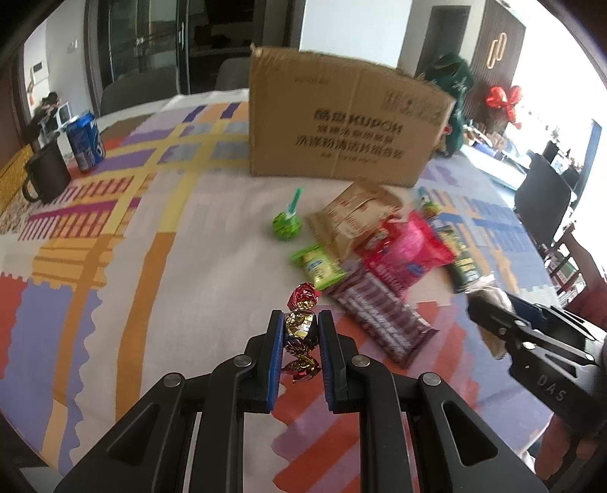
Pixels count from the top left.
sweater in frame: No.
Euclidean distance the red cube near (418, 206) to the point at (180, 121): Not visible.
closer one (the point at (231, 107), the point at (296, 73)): The point at (296, 73).
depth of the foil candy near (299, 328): 101 mm.
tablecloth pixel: (114, 265)
